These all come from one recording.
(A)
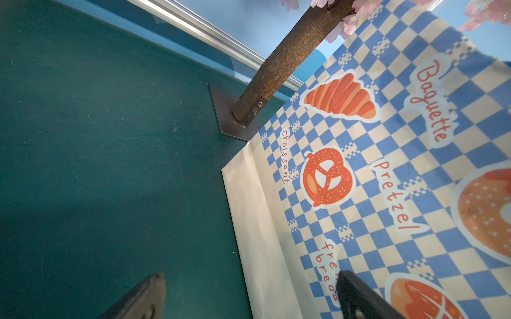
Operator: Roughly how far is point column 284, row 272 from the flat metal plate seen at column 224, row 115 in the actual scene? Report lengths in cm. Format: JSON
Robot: {"result_cm": 29}
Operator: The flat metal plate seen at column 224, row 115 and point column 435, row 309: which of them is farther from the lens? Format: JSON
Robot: {"result": "flat metal plate seen at column 224, row 115"}
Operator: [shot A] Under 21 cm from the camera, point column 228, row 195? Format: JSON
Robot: {"result": false}
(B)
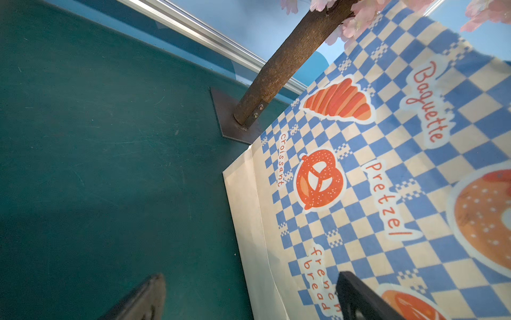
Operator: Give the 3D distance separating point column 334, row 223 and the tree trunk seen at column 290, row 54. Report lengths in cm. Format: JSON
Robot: {"result_cm": 28}
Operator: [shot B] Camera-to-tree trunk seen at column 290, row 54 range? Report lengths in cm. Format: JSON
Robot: {"result_cm": 31}
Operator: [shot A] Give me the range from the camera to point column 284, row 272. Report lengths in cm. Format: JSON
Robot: {"result_cm": 18}
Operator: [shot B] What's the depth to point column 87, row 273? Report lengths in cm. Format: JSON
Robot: {"result_cm": 15}
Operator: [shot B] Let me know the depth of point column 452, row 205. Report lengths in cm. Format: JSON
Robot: {"result_cm": 10}
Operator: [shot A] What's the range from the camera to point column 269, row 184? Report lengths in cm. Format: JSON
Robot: {"result_cm": 21}
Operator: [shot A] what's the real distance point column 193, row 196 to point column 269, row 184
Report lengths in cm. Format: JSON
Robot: {"result_cm": 11}
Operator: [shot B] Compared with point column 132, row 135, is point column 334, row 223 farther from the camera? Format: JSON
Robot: {"result": false}
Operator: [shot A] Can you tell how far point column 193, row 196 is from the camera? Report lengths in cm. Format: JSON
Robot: {"result_cm": 25}
